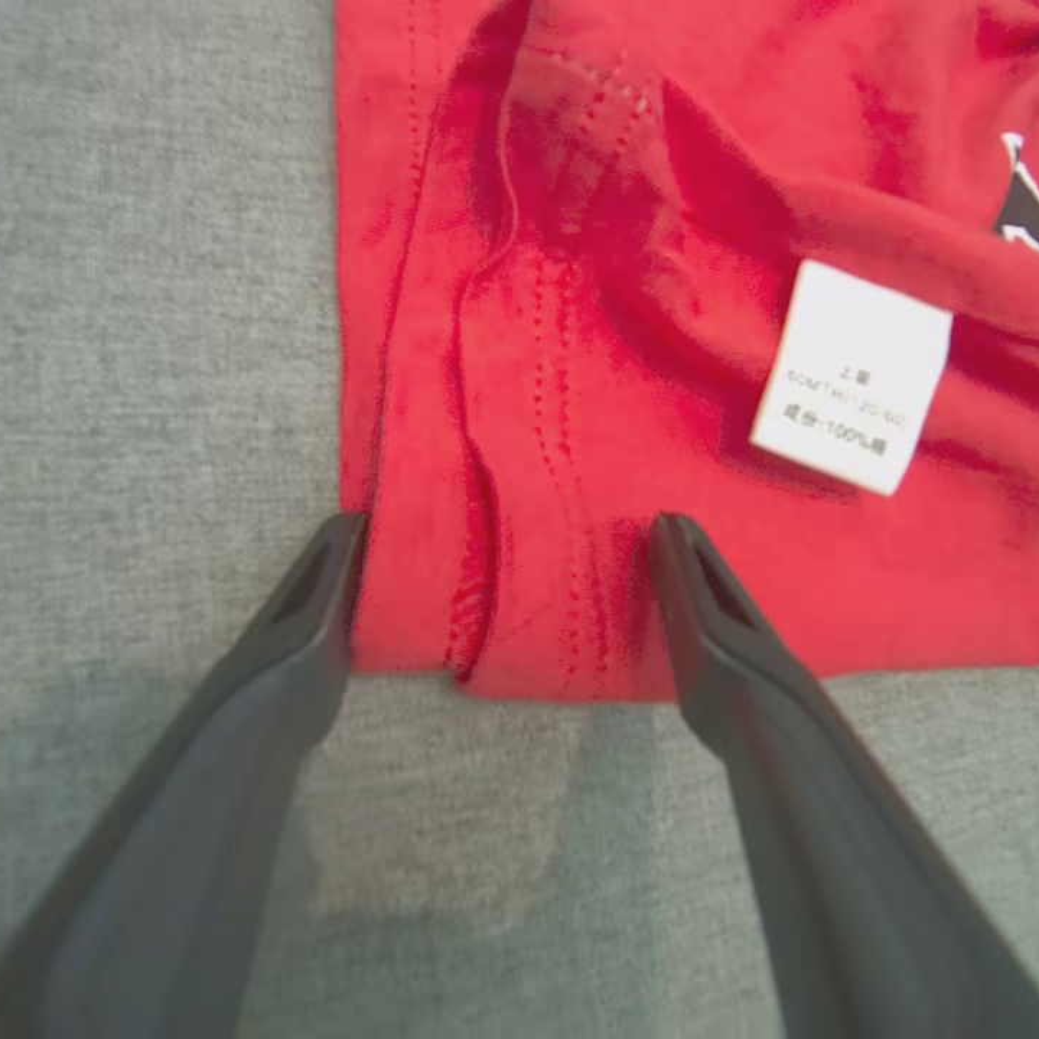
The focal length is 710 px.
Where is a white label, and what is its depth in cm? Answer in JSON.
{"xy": [865, 344], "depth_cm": 10.9}
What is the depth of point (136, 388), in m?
0.094
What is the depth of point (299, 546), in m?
0.096
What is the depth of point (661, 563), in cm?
9.6
